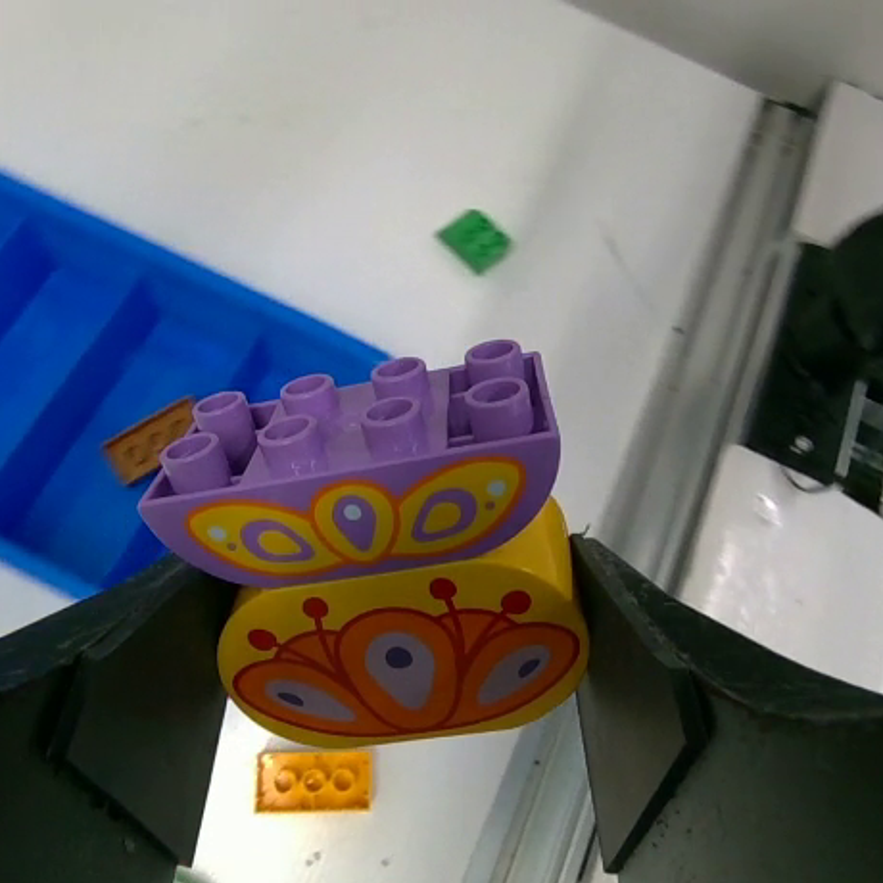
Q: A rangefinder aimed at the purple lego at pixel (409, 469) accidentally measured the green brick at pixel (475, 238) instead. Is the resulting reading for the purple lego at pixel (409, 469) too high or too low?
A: too high
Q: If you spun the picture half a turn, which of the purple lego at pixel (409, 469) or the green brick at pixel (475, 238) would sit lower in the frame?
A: the green brick
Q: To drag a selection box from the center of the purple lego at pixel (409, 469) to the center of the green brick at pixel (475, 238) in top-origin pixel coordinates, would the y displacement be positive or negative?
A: negative
